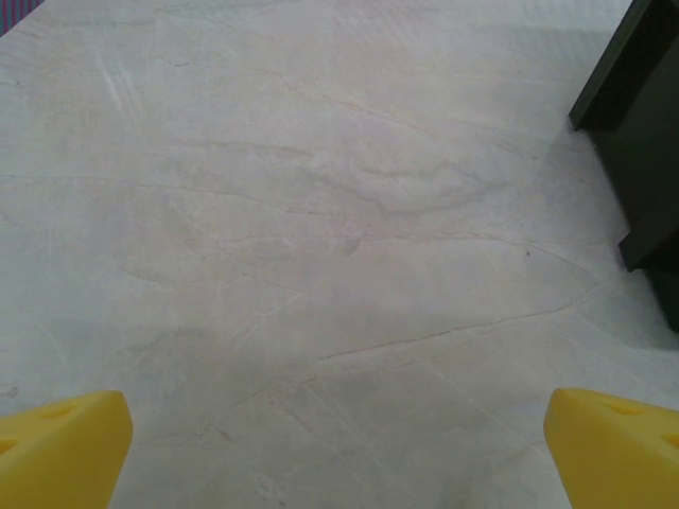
quick q: the surface at (544, 484) farther from cam than the surface at (550, 85)? Write 1 for yes and 0 for no.
Answer:
0
distance from the surface at (544, 484) to the surface at (505, 37)? (Unit: inches) Leave out the unit.
Answer:
11.0
From where this photo was taken, how far away is the surface at (650, 67)? (Unit: inches) Leave out the unit.
Answer:
6.9
What depth would a depth sensor at the camera report for the surface at (482, 267)? (Unit: inches) Leave out the unit.
Answer:
6.9
As seen in the photo, which lies farther from the camera: the surface at (505, 37) or the surface at (279, 357)?
Answer:
surface at (505, 37)
Is the surface at (407, 382) out past 10 in from the camera? Write 1 for yes and 0 for no.
Answer:
0
